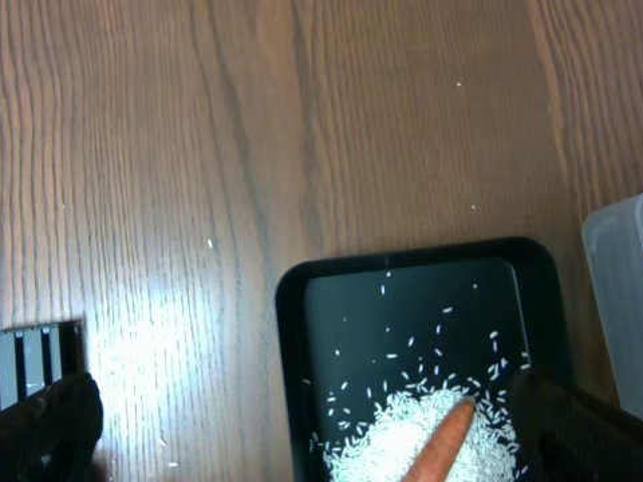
> What depth does the camera see the spot at <34, 265> at (cm)?
roughly 32.7 centimetres
> Quick sanity check: the spot at <206, 60> more than 20 centimetres out from the camera?
yes
> Range to the spot at <627, 445> (cm)?
roughly 6.5 centimetres
